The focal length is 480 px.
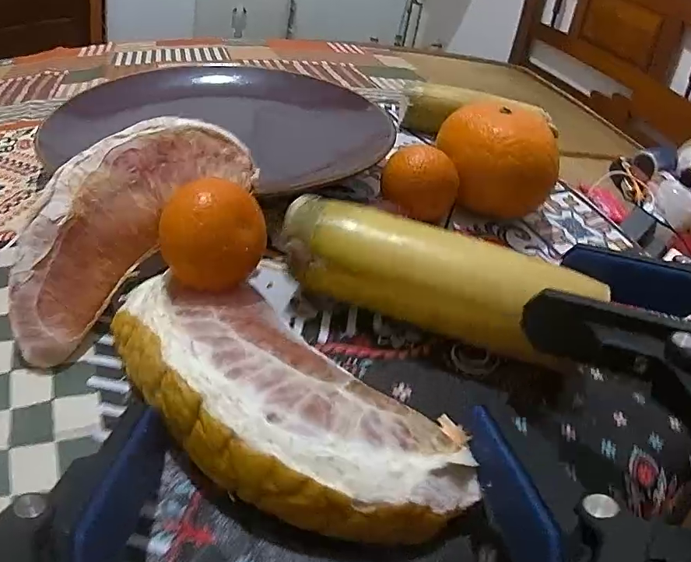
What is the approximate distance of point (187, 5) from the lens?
1746 mm

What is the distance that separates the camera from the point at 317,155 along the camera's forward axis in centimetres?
23.6

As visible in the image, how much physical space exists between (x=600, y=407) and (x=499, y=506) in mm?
82

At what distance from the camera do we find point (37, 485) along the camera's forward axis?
0.319 ft

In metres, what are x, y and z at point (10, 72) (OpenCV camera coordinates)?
(-0.811, -0.518, 0.875)

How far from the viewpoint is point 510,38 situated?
1632 mm

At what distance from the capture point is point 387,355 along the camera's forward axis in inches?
5.92

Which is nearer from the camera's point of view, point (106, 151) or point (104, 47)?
point (106, 151)

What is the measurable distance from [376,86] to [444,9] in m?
1.259

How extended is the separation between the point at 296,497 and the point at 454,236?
0.296ft

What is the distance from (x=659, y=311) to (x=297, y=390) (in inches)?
4.84

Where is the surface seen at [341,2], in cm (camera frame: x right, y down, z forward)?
(-0.3, -129.5, 196.2)

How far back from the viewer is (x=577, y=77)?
4.479 ft

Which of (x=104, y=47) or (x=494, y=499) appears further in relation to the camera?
(x=104, y=47)

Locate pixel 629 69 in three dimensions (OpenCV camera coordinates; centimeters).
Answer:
(86.4, -63.2, 115.4)

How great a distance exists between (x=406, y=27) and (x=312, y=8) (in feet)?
1.443

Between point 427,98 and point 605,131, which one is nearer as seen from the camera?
point 427,98

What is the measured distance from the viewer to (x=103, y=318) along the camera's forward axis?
0.477ft

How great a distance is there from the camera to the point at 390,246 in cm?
14.0

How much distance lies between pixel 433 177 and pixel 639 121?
1347 millimetres

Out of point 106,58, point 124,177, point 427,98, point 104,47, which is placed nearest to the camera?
point 124,177

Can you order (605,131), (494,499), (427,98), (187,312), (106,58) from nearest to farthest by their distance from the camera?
(494,499) → (187,312) → (427,98) → (106,58) → (605,131)

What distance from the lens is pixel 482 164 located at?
0.685 ft
